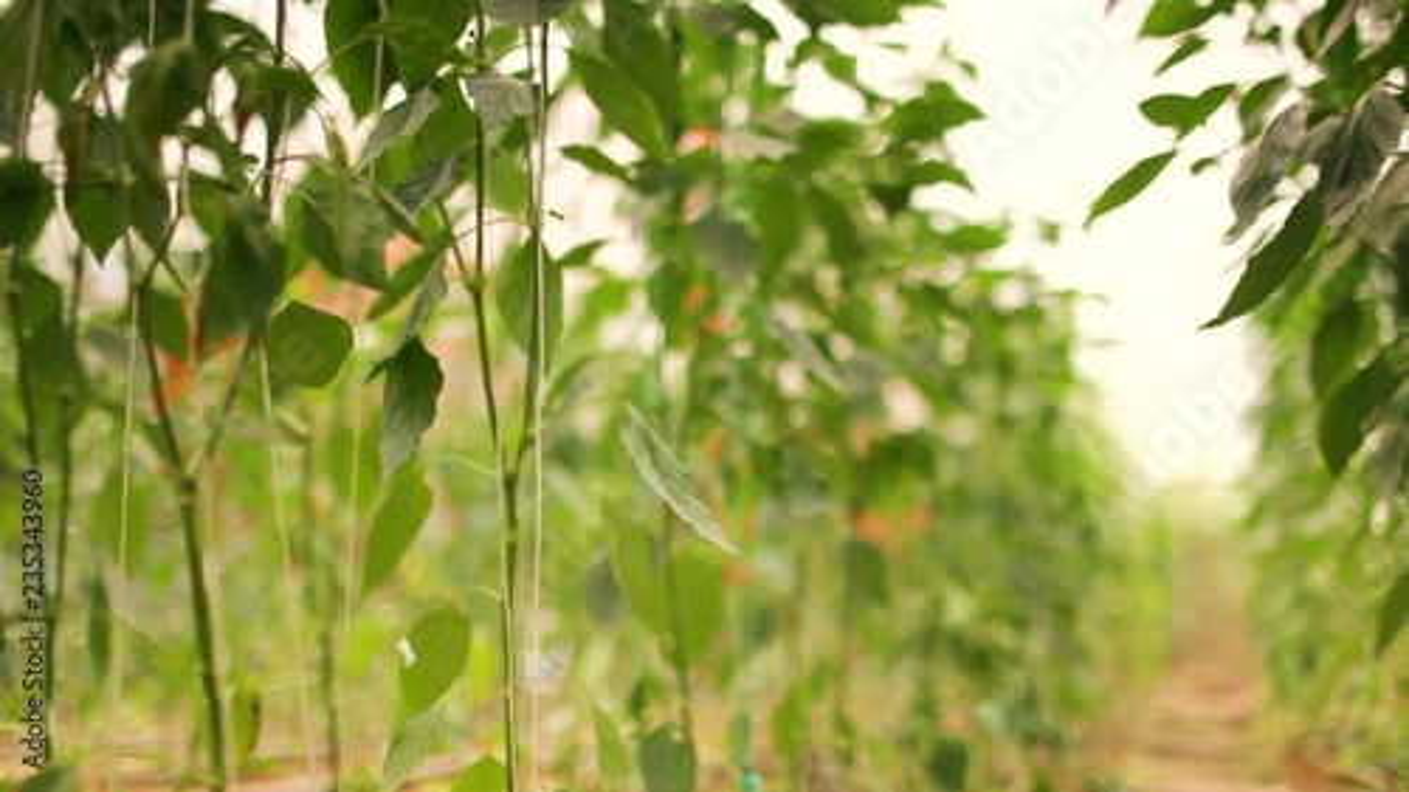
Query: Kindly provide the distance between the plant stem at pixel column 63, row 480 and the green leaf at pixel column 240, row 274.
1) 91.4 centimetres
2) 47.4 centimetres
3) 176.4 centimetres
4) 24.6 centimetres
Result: 2) 47.4 centimetres
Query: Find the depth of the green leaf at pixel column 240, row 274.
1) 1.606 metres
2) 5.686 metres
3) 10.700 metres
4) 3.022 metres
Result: 1) 1.606 metres
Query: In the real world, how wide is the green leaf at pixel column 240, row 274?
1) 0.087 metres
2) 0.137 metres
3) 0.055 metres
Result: 3) 0.055 metres
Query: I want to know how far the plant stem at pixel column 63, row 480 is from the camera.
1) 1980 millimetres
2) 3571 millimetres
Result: 1) 1980 millimetres
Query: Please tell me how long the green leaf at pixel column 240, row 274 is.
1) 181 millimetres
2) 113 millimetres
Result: 2) 113 millimetres
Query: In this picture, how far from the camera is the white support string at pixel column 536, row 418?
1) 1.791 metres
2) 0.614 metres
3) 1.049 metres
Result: 1) 1.791 metres
